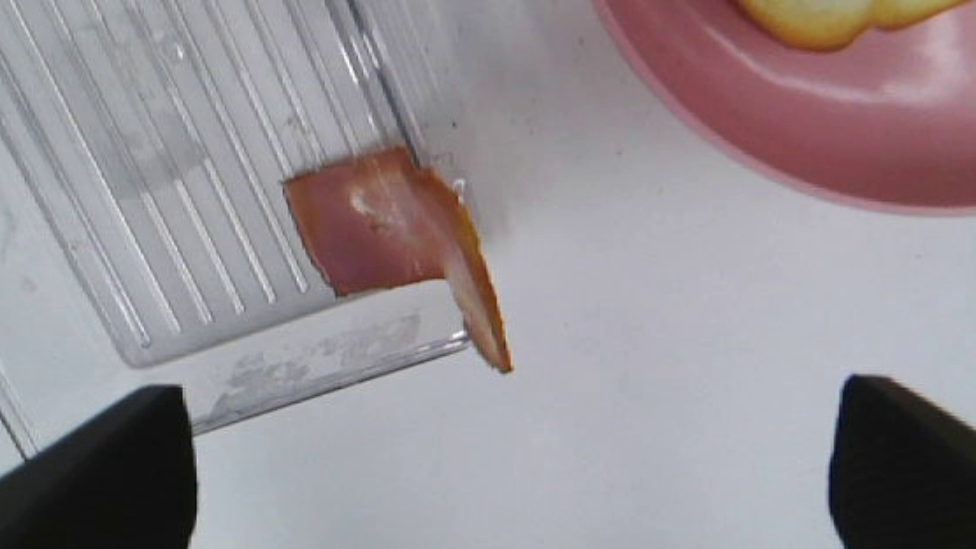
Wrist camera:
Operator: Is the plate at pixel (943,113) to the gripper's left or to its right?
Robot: Confirmed: right.
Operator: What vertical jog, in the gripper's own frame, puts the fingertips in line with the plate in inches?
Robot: I'd say 0.4 inches up.
